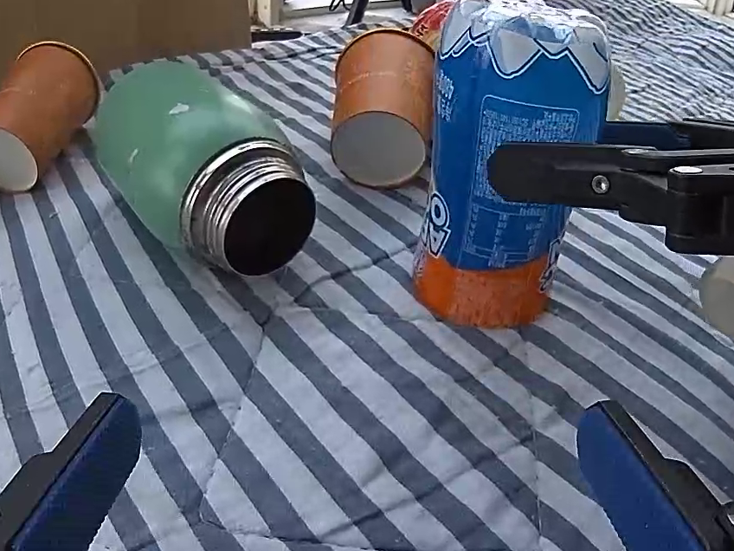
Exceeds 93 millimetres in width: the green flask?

No.

